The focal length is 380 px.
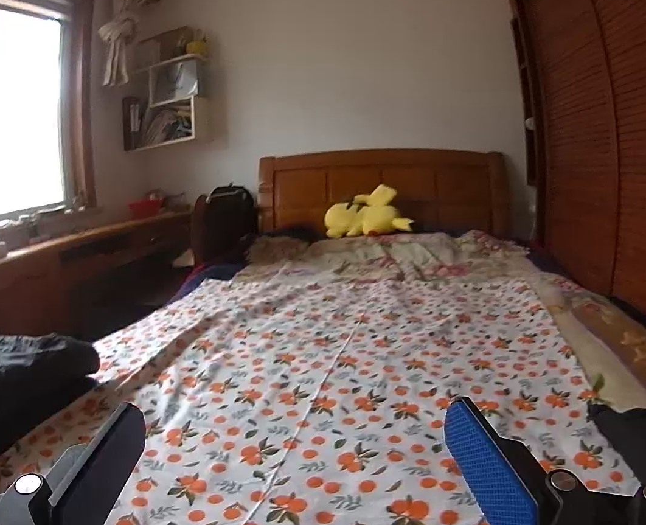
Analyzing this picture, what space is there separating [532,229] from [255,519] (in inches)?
90.91

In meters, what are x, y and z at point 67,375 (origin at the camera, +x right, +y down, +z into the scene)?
(-0.461, 0.195, 0.542)

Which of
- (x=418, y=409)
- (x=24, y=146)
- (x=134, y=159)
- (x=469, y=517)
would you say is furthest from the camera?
(x=134, y=159)

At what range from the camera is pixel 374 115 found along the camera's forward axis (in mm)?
2172

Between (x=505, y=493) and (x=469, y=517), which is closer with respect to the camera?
(x=505, y=493)

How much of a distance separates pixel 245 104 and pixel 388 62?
3.143 feet

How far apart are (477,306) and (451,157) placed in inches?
52.22

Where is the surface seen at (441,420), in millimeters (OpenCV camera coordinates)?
(188, 240, 527)

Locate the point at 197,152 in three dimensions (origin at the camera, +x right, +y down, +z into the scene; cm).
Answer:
(-84.1, -76.6, 240.2)

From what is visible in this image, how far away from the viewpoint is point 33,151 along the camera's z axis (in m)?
1.568

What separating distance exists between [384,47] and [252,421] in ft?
7.466

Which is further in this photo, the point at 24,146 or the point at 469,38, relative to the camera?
the point at 469,38

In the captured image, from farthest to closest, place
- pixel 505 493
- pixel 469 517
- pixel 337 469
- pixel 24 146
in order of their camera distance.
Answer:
pixel 24 146 → pixel 337 469 → pixel 469 517 → pixel 505 493

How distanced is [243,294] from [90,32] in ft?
6.644

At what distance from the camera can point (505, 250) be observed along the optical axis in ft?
5.489

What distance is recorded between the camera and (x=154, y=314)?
1.153 m

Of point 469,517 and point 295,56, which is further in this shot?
point 295,56

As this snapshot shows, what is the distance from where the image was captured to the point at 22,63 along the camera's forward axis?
54.87 inches

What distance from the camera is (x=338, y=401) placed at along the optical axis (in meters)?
0.602

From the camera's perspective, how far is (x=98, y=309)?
146.0 cm

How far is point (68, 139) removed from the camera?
1.796 m

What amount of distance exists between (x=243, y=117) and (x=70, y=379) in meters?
2.112

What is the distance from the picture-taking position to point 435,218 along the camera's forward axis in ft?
6.830
